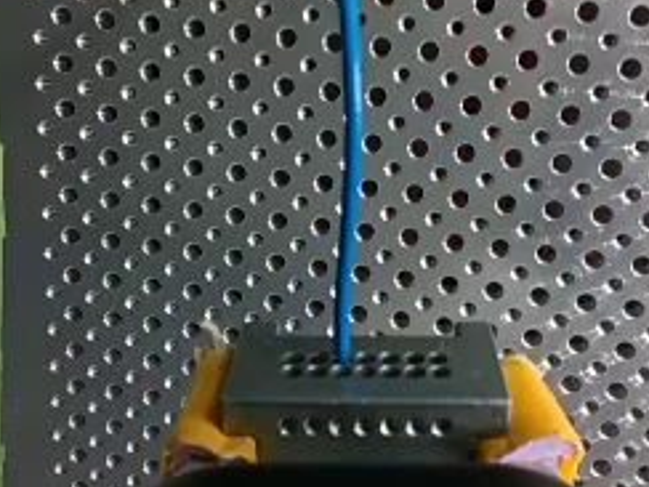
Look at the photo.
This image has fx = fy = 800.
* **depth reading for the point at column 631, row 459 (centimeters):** 36.6
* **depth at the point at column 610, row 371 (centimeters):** 35.6
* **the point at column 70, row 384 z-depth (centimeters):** 41.3
